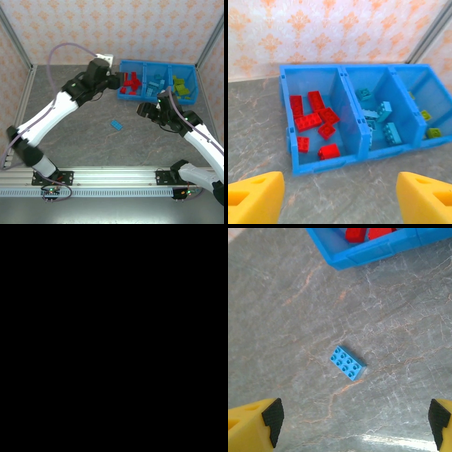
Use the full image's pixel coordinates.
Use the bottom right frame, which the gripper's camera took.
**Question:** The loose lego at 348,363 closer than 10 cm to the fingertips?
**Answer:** No

